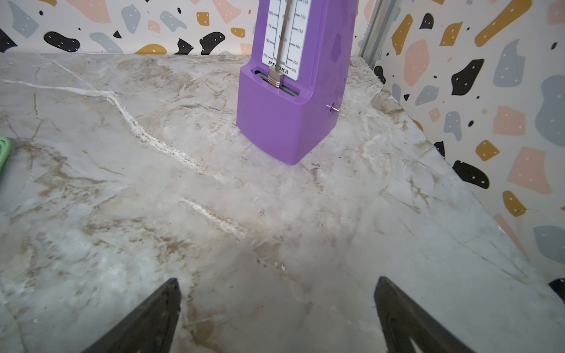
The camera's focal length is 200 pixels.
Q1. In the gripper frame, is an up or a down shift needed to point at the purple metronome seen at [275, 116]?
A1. up

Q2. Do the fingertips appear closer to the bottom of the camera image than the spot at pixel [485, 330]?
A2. no

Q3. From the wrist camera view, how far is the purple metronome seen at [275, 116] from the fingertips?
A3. 137 mm

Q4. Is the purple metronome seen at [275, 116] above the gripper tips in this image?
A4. yes

